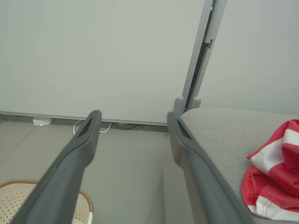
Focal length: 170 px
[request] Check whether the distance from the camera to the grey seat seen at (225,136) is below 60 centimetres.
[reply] Yes.
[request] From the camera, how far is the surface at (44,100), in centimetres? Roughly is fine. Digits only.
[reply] 77
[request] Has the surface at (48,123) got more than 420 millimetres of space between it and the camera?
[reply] Yes.
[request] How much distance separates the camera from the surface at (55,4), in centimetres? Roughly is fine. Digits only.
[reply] 55
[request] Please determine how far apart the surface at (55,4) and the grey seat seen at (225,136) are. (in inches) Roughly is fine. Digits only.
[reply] 28
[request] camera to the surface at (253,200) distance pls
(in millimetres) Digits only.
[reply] 258
